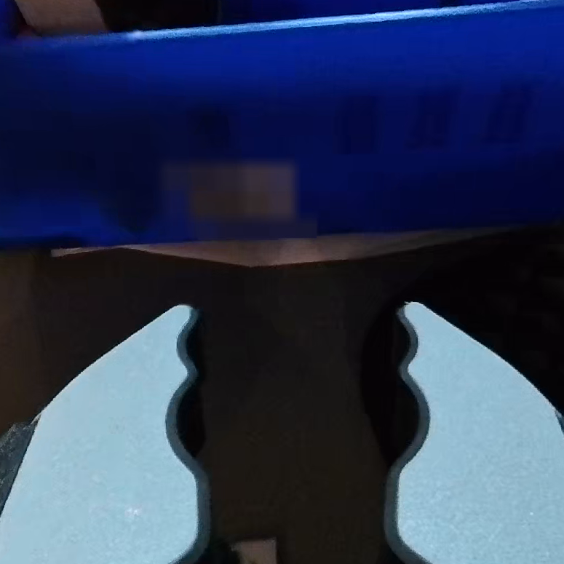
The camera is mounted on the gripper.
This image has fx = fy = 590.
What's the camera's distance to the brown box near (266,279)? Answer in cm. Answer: From where the picture was taken, the brown box near (266,279) is about 25.2 cm away.
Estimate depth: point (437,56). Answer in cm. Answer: The distance between the lens and point (437,56) is 16.8 cm.
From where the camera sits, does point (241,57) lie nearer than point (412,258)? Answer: yes
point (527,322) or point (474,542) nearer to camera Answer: Between point (527,322) and point (474,542), the one that comes first in depth is point (474,542).
